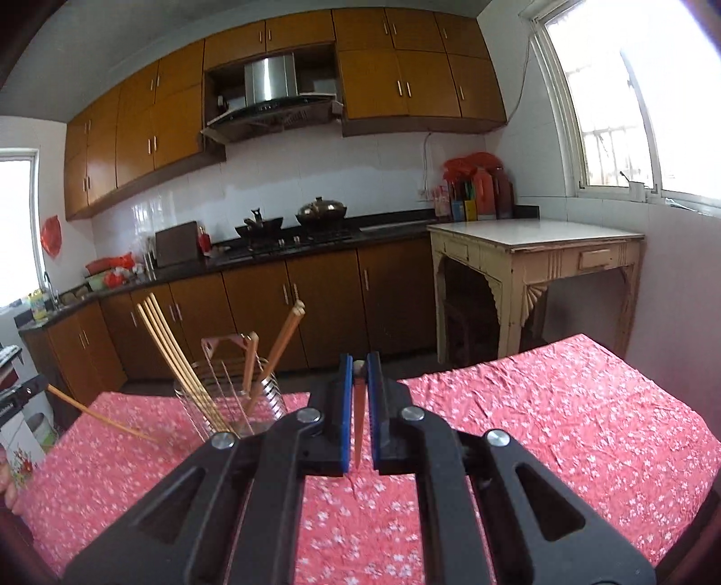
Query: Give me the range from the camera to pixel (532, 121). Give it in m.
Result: 1.184
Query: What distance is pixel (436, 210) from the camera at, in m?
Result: 1.846
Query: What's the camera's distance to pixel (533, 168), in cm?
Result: 134.5
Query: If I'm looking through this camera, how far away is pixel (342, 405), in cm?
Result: 8.5
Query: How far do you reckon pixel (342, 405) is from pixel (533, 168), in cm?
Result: 185.1
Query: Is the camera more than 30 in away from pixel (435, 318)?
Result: yes
